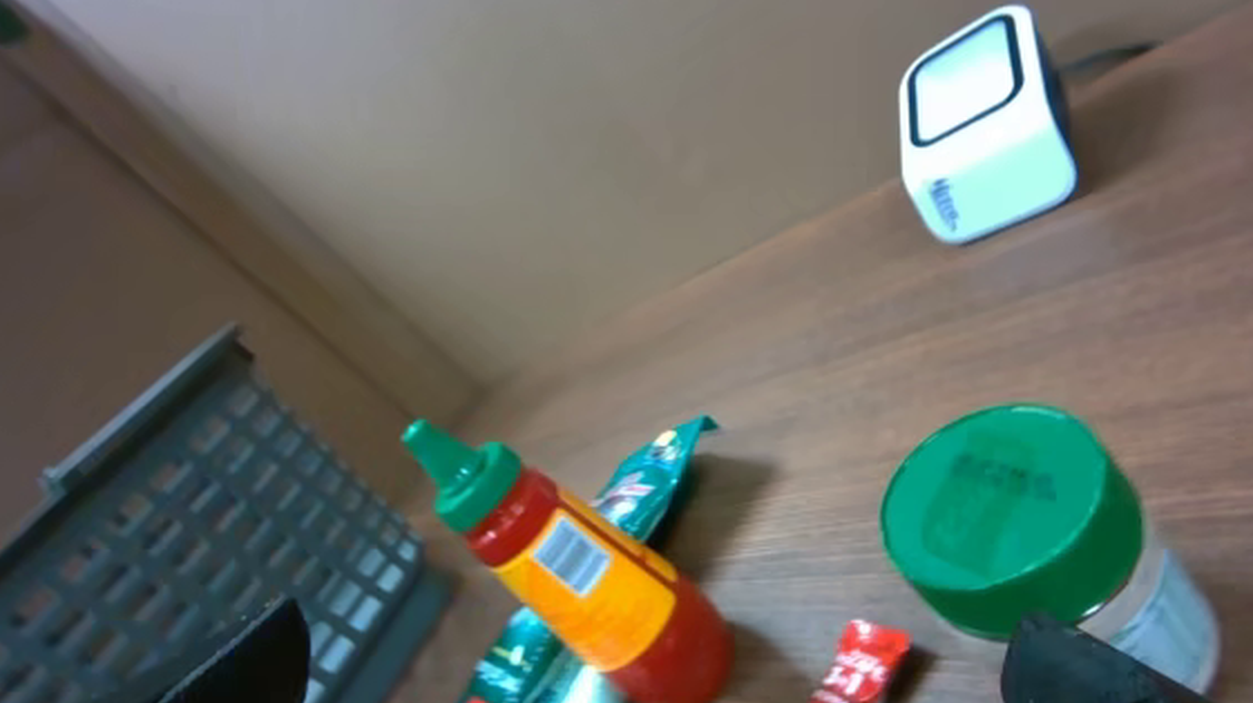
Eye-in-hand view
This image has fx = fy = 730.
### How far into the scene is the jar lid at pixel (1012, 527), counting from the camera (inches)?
7.4 in.

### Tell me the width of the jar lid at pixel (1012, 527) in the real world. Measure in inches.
2.4 in.

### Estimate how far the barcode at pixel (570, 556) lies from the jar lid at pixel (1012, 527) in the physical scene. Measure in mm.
175 mm.

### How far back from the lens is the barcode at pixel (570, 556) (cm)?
30.2 cm.

